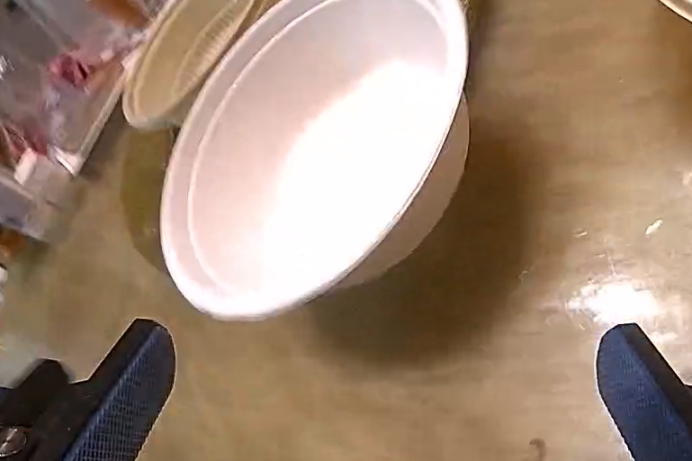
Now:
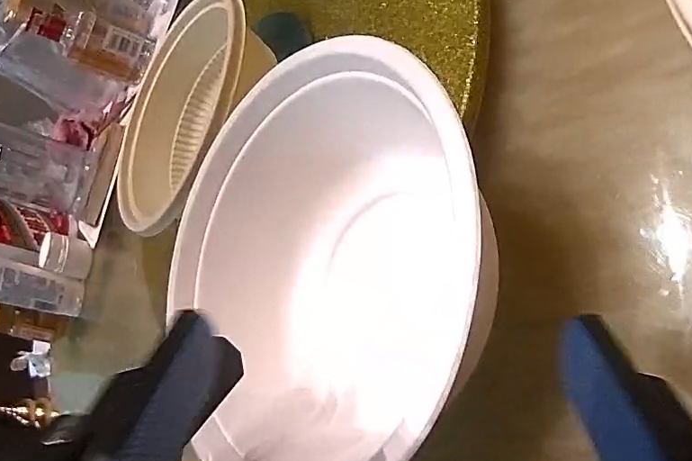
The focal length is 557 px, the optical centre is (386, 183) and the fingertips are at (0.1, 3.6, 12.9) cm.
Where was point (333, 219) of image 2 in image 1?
[326, 120]
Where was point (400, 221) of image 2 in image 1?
[386, 122]
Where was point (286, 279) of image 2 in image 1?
[275, 166]
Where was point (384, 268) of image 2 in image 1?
[364, 160]
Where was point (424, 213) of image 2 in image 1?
[408, 110]
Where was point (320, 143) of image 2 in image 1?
[329, 53]
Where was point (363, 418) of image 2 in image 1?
[303, 276]
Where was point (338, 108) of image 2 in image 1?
[355, 21]
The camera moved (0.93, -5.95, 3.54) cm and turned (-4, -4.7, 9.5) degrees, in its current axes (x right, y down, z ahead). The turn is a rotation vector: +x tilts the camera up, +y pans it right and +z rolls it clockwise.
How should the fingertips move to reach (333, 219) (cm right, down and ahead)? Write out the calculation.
In image 1: (326, 120)
Lens distortion: small
With the camera's turn undone = (326, 120) rotated by (4, 4.7, -9.5) degrees = (359, 88)
Shift in y = 88 − 219 = -131 px
Pixels from centre = 88 − 183 = -95 px
Depth = (focal length × move down − pixels from centre × move ahead) ÷ shift = (557 × (-5.95) − (-95) × 3.54) ÷ (-131) = (-3314.15 − (-336.3)) ÷ (-131) = -2977.85 ÷ (-131) = 22.7 cm
Right of the camera = (x − centre x) × depth ÷ focal length = (333 − 386) × 22.7 ÷ 557 = -2.2 cm
Down from the camera = (y − centre y) × depth ÷ focal length = (219 − 183) × 22.7 ÷ 557 = 1.5 cm
From the fingertips = (right, down, depth) − fingertips = (-2.2, 1.5, 22.7) − (0.1, 3.6, 12.9) = (-2.3, -2.1, 9.8) cm
Between the fingers? no
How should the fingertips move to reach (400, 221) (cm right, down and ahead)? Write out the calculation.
In image 1: (386, 122)
Lens distortion: small
With the camera's turn undone = (386, 122) rotated by (4, 4.7, -9.5) degrees = (418, 79)
Shift in y = 79 − 221 = -142 px
Pixels from centre = 79 − 183 = -104 px
Depth = (focal length × move down − pixels from centre × move ahead) ÷ shift = (557 × (-5.95) − (-104) × 3.54) ÷ (-142) = (-3314.15 − (-368.16)) ÷ (-142) = -2945.99 ÷ (-142) = 20.7 cm
Right of the camera = (x − centre x) × depth ÷ focal length = (400 − 386) × 20.7 ÷ 557 = 0.5 cm
Down from the camera = (y − centre y) × depth ÷ focal length = (221 − 183) × 20.7 ÷ 557 = 1.4 cm
From the fingertips = (right, down, depth) − fingertips = (0.5, 1.4, 20.7) − (0.1, 3.6, 12.9) = (0.4, -2.2, 7.8) cm
Between the fingers? no
